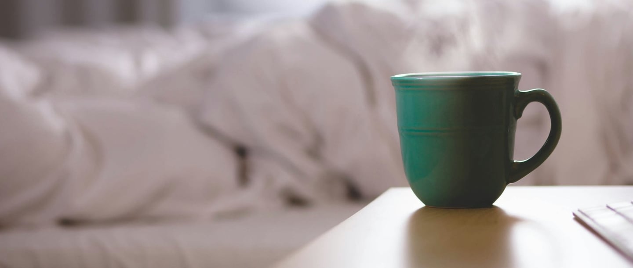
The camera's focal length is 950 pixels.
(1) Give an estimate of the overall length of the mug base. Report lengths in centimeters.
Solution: 4.8 cm
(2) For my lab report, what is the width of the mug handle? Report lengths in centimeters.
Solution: 3.4 cm
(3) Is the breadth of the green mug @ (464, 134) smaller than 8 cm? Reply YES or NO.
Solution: NO
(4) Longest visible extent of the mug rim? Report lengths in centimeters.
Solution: 9.6 cm
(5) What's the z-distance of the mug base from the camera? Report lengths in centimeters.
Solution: 68.8 cm
